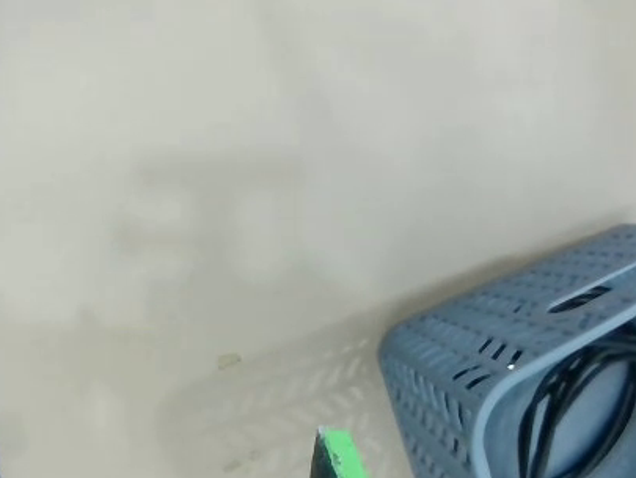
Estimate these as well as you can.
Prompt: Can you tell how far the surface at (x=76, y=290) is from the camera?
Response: Roughly 26.1 cm from the viewpoint.

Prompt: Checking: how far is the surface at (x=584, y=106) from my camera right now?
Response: Roughly 27.1 cm from the viewpoint.

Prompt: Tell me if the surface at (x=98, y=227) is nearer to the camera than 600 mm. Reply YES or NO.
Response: YES

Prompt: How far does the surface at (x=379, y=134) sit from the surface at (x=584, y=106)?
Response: The distance is about 10.9 cm.

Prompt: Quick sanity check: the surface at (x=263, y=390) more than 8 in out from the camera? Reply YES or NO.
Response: YES

